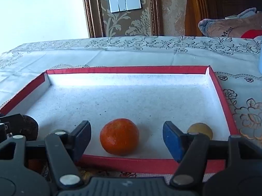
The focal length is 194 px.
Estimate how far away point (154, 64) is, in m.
0.428
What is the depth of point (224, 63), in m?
0.390
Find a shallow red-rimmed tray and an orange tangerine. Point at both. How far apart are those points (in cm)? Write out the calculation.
Shallow red-rimmed tray: pixel (127, 69), depth ~ 34.2 cm
Orange tangerine: pixel (119, 140), depth ~ 19.6 cm
Gap across the image ~ 8.0 cm
Depth gap = 34.2 - 19.6 = 14.6 cm
Distance = sqrt(gap across the image**2 + depth gap**2) = sqrt(8.0**2 + 14.6**2) = 16.6 cm
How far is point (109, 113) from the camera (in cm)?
28.2
